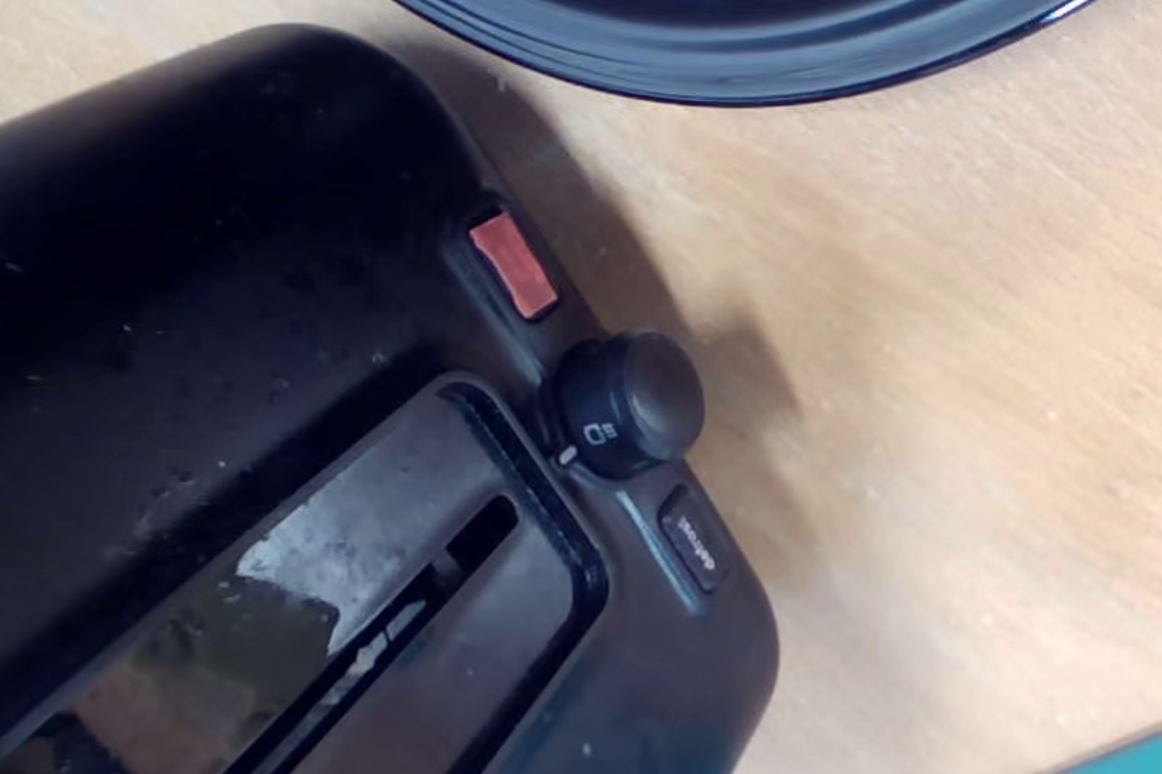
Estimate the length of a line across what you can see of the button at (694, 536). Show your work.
Actual size ≈ 2.8 cm
Opposite edges: (669, 498), (722, 578)
Size in the image = √((722 - 669)² + (578 - 498)²) = 96 px
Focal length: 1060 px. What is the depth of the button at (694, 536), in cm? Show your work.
Depth = focal length × actual size / size in the image = 1060 × 2.8 / 96 = 30.9 cm
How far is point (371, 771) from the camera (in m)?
0.209
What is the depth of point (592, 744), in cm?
25.4
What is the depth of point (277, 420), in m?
0.210
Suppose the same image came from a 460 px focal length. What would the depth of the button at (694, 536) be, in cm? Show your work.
Depth = focal length × actual size / size in the image = 460 × 2.8 / 96 = 13.4 cm
